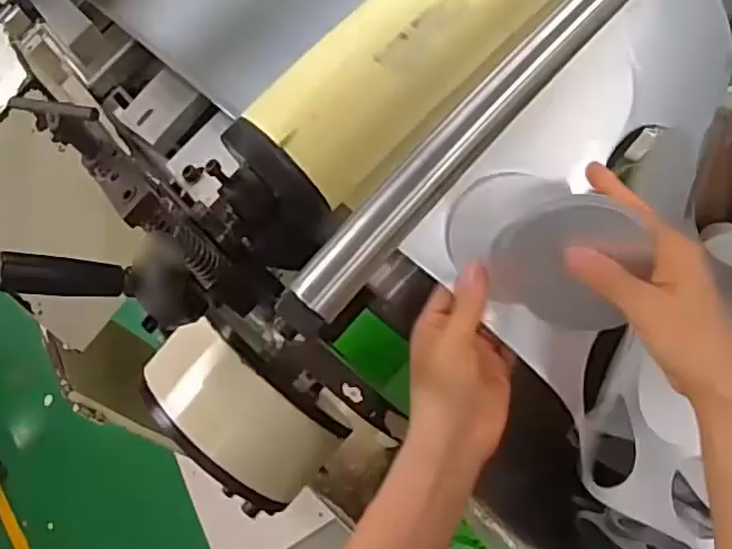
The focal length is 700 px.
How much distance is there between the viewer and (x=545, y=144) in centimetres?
44.0

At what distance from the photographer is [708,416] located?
0.34 metres

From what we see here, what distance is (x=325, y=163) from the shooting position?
0.41 metres

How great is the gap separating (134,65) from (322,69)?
38.6cm

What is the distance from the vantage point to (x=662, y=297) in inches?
13.43

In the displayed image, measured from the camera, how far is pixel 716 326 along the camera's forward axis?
330 millimetres

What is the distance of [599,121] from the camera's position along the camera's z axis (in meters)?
0.45

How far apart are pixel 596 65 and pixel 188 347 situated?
1.162 ft

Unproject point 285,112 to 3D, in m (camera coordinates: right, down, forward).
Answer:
(-0.051, -0.096, 0.409)

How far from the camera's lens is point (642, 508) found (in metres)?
0.55

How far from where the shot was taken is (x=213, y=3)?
0.59m

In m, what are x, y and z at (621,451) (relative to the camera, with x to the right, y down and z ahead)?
(0.231, 0.168, 0.599)

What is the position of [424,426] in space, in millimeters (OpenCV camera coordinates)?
(32, 86, 387)

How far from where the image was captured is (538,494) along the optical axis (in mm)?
772
